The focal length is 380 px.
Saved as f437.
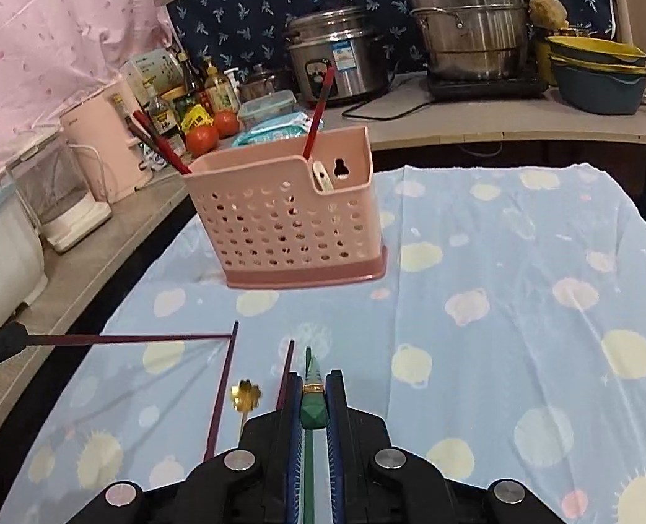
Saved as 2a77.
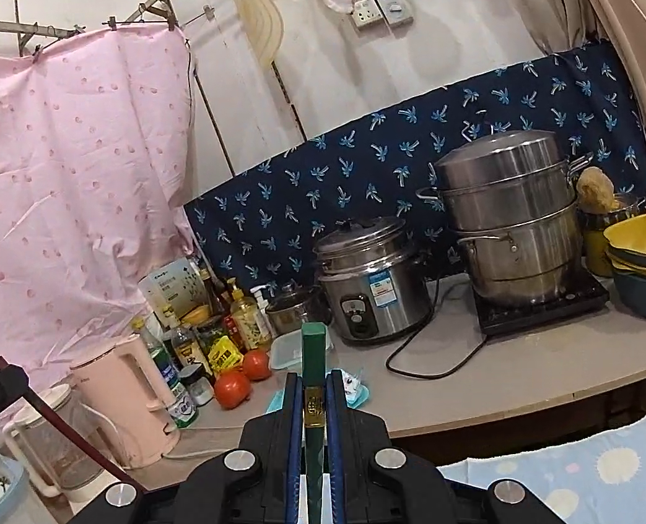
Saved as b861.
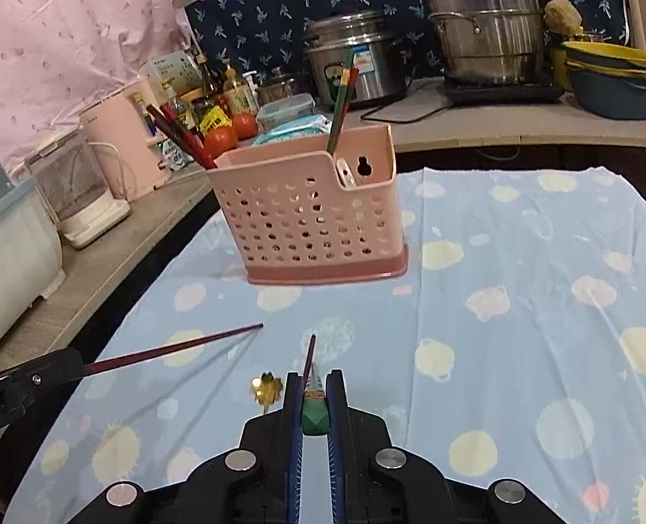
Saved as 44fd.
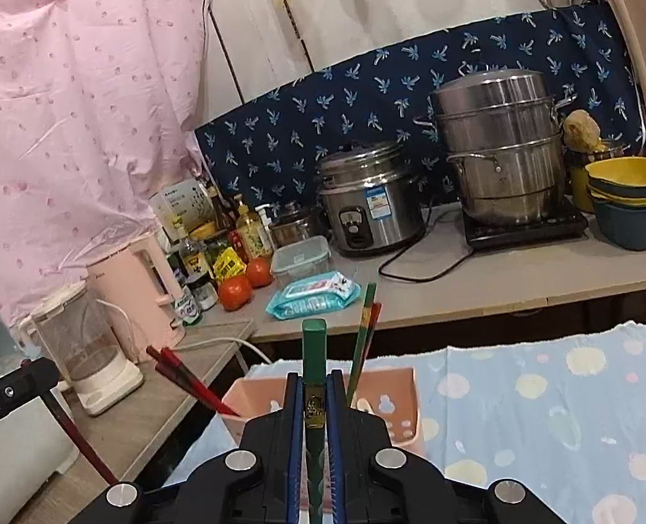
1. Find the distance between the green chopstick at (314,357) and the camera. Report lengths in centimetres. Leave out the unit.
10.8
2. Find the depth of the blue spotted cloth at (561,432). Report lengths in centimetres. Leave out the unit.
34.0
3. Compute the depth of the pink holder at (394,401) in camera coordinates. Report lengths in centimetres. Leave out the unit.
34.6
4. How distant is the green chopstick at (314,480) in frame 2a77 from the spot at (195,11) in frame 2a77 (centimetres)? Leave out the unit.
149.9
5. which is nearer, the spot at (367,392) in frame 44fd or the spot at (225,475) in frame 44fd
spot at (225,475) in frame 44fd
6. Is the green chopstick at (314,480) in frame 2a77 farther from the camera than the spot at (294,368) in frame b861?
no
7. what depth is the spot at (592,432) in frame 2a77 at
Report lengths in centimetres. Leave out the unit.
57.5
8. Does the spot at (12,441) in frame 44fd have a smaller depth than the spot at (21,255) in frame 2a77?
yes
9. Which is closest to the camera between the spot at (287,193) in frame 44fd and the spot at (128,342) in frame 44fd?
spot at (128,342) in frame 44fd
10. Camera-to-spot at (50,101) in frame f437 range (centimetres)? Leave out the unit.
72.6
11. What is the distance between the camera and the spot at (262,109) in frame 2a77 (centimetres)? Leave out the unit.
119.5
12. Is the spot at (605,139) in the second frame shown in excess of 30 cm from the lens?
yes
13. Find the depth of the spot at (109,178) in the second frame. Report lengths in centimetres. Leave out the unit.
96.6
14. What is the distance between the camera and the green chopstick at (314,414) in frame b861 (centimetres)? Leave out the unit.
10.5
